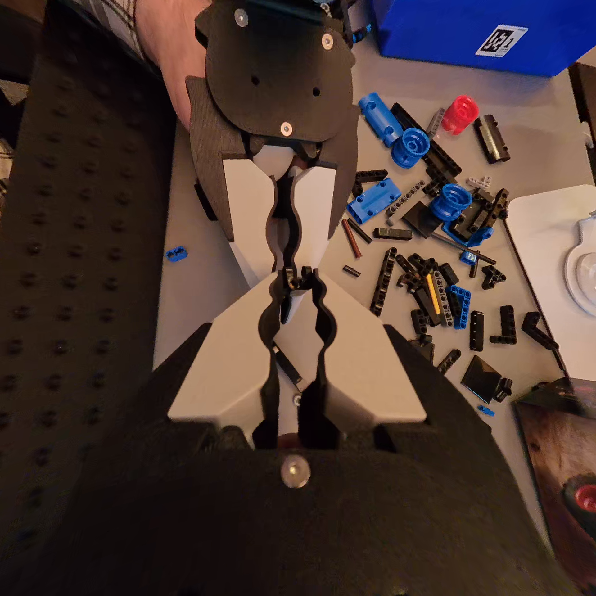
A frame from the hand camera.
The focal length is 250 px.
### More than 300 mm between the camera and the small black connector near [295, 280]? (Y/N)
N

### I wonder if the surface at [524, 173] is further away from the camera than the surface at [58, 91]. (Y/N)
Y

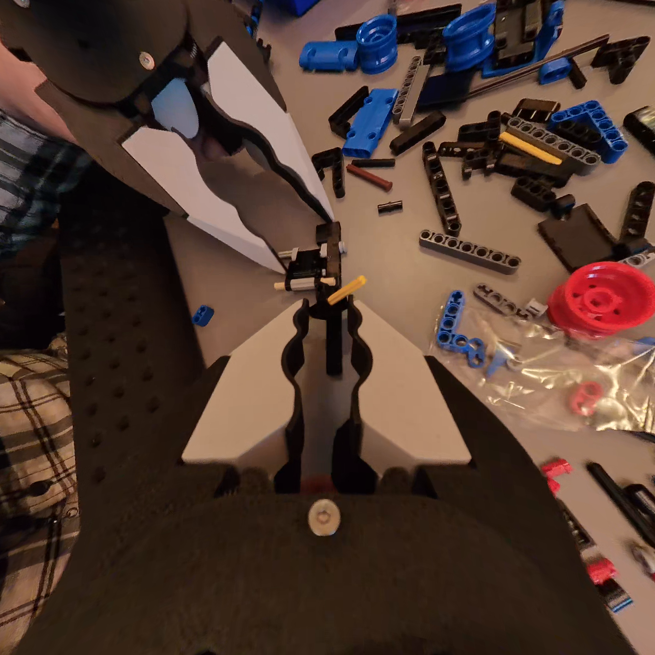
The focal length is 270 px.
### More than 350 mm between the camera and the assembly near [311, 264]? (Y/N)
N

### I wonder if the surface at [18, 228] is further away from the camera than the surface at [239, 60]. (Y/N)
Y

